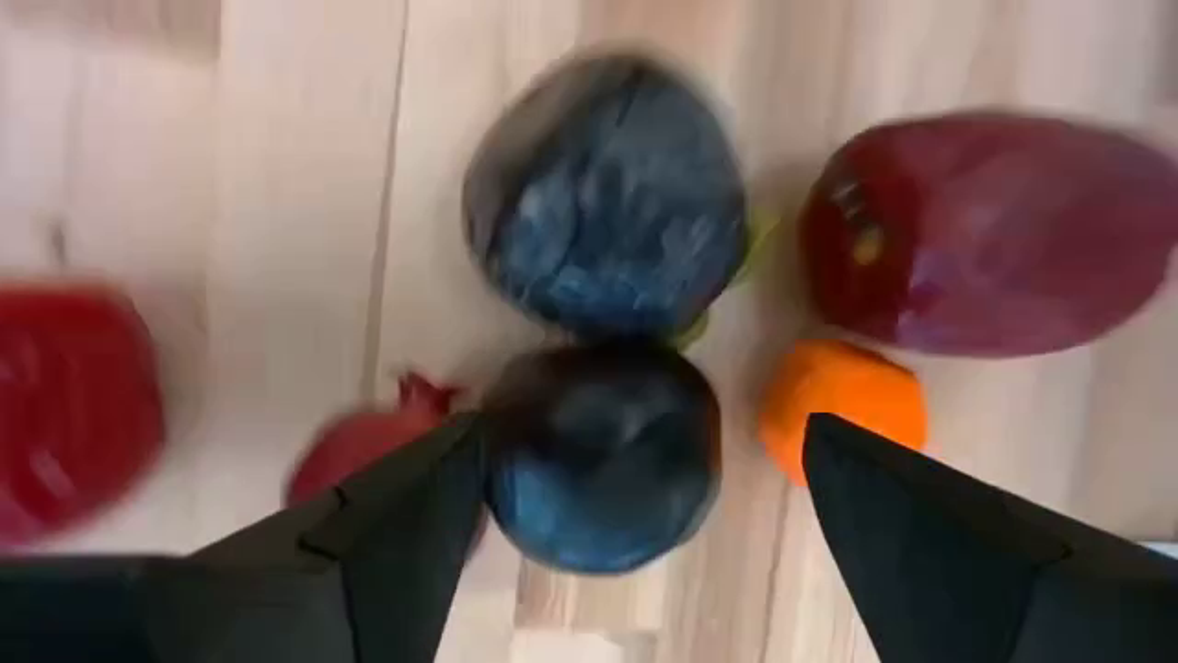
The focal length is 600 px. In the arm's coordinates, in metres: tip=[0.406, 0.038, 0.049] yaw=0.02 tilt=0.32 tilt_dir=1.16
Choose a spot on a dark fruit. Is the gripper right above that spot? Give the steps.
Dark fruit: pixel (599, 452)
Where the gripper would land: (637, 427)
Gap right in the picture ~ -0.008 m
Gap up in the picture ~ -0.004 m
Picture right, in the arm's axes = (cos(yaw), sin(yaw)) = (cos(0.02), sin(0.02)) = (1.000, 0.020)
Picture up, in the arm's axes = (-sin(yaw), cos(yaw)) = (-0.020, 1.000)
Move = gap right * picture right + gap up * picture up = -0.008 * (1.000, 0.020) + (-0.004) * (-0.020, 1.000) = (-0.008, -0.004) m
Target = tip + move = (0.406, 0.038) + (-0.008, -0.004) = (0.398, 0.034) m
Distance to move = sqrt((-0.008)**2 + (-0.004)**2) = 0.009 m
Lined up (within 0.02 m)? 0.009 < 0.02, so yes
